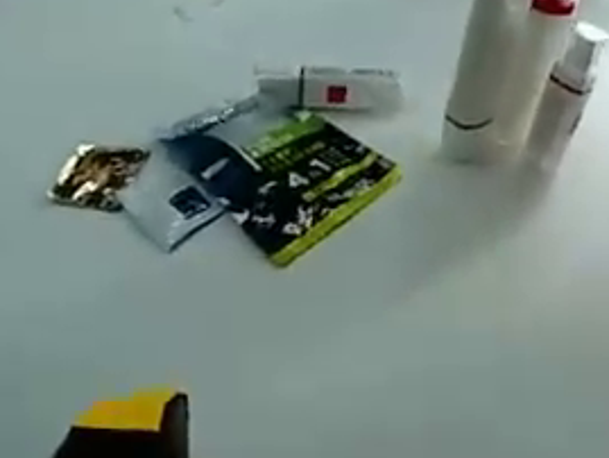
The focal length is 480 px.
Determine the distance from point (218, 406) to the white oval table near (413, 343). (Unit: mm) around 107 millimeters
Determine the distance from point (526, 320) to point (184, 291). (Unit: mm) around 196 millimeters
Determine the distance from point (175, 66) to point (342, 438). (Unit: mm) around 366 millimeters
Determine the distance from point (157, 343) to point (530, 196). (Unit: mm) around 271 millimeters
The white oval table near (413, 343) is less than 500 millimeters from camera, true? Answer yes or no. yes
